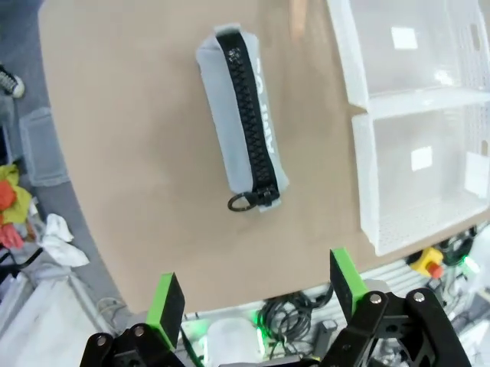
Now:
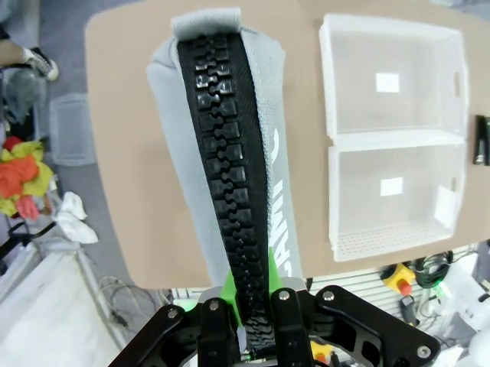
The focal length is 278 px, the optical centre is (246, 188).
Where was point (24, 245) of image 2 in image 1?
[14, 276]
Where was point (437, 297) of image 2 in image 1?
[464, 275]
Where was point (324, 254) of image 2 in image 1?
[354, 248]
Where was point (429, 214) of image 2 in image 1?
[460, 186]
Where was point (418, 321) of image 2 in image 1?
[445, 302]
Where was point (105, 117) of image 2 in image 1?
[67, 114]
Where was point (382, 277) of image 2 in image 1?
[408, 262]
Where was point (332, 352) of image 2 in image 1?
hidden
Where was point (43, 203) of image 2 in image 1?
[25, 230]
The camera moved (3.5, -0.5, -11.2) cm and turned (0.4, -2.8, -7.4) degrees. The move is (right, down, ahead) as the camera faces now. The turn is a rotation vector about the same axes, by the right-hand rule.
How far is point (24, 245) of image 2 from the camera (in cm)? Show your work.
In image 1: (14, 276)
Lens distortion: too large to triangulate
Depth by eye ≈ 151.4 cm
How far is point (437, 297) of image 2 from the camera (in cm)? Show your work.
In image 1: (464, 275)
Lens distortion: too large to triangulate
Depth by eye ≈ 73.8 cm
